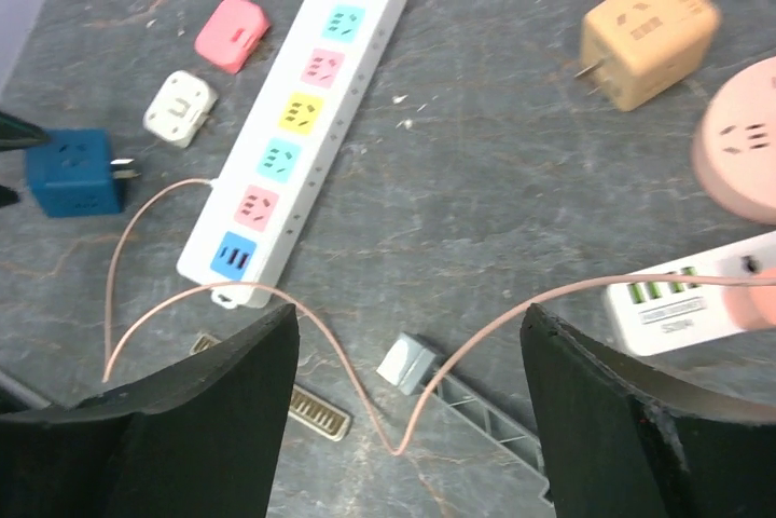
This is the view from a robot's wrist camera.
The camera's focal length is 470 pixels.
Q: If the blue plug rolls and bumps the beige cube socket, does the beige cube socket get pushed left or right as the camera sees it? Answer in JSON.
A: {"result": "right"}
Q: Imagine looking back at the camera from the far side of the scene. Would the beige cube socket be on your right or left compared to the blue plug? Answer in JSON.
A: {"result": "left"}
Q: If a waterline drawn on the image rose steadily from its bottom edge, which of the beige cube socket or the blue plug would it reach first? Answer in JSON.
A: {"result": "the blue plug"}
